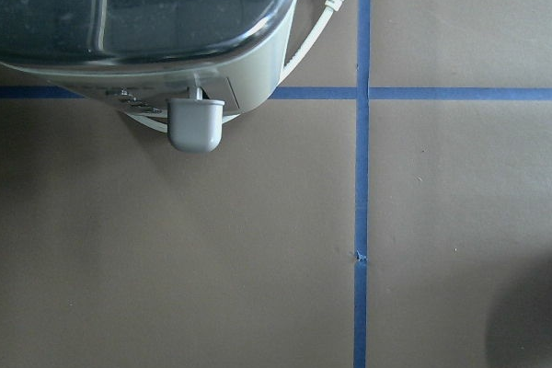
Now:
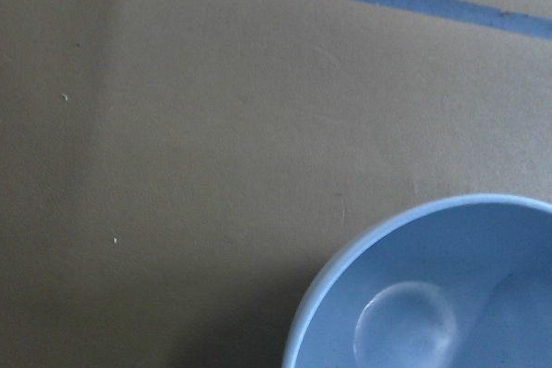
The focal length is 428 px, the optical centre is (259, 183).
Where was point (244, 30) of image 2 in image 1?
[507, 128]
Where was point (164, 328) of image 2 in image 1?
[486, 291]
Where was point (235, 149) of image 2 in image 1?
[511, 193]
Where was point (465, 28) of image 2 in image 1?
out of view
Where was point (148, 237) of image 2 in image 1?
[472, 245]
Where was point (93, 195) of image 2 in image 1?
[441, 227]
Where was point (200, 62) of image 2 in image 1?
[486, 149]
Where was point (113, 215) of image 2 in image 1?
[453, 236]
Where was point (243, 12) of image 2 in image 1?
[505, 118]
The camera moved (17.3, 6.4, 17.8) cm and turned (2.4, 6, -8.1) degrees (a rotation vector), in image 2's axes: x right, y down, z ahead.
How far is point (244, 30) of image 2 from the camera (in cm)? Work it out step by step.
Match in image 1: (507, 128)
Lens distortion: small
Corrected for the turn = (507, 128) rotated by (-2.4, -6, 8.1) degrees = (454, 179)
Shift in x = 454 − 244 = 210 px
Pixels from centre = 454 − 259 = 195 px
Depth = (focal length × move right − pixels from centre × move ahead) / shift = (428 × 17.3 − 195 × 17.8) / 210 = (7404.4 − 3471) / 210 = 3933.4 / 210 = 18.7 cm
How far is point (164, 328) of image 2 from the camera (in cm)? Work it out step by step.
Match in image 1: (486, 291)
Lens distortion: small
Corrected for the turn = (486, 291) rotated by (-2.4, -6, 8.1) degrees = (416, 332)
Shift in x = 416 − 164 = 252 px
Pixels from centre = 416 − 259 = 157 px
Depth = (focal length × move right − pixels from centre × move ahead) / shift = (428 × 17.3 − 157 × 17.8) / 252 = (7404.4 − 2794.6) / 252 = 4609.8 / 252 = 18.3 cm
